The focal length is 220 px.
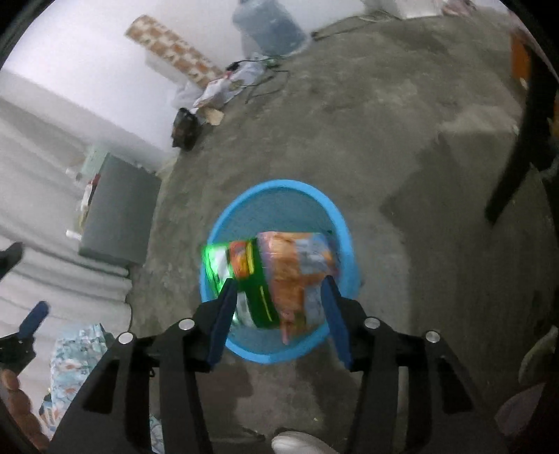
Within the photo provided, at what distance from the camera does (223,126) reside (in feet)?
3.086

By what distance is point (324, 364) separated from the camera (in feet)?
1.255

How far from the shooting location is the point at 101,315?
2.918 ft

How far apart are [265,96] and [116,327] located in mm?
1525

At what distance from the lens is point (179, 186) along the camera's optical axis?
40.20 inches

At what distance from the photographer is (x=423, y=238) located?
0.342 m

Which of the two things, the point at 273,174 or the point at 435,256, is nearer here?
the point at 435,256

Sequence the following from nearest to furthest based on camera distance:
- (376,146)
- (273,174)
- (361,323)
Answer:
1. (361,323)
2. (376,146)
3. (273,174)

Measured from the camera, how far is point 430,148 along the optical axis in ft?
1.203

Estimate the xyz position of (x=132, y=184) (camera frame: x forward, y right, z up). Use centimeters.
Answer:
(105.4, -85.7, 28.1)

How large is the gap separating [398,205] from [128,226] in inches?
49.24

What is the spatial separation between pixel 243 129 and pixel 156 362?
2.944ft

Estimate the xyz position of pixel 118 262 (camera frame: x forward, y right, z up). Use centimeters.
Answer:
(103.6, -95.6, -18.4)

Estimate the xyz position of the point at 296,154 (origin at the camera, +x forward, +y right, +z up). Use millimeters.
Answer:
(598, 61, 226)

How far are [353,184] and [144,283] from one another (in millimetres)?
1112

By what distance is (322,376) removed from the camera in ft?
1.226

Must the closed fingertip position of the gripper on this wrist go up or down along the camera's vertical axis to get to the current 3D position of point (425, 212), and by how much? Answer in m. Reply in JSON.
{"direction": "up", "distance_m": 0.076}

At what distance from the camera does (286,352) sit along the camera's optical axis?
0.776 feet

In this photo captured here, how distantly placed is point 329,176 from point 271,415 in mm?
633

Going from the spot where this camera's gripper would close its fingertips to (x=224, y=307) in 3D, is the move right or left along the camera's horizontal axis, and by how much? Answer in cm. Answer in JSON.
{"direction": "left", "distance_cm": 2.6}

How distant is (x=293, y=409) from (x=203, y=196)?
804 mm

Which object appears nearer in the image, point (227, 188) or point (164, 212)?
point (227, 188)

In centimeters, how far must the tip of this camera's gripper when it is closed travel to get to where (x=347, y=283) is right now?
13.7

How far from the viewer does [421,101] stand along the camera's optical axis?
1.302 feet

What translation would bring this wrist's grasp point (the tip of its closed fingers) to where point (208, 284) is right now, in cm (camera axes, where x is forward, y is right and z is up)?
(22.0, -11.8, -5.5)

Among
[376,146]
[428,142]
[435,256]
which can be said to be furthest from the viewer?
[376,146]

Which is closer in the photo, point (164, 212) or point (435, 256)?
point (435, 256)
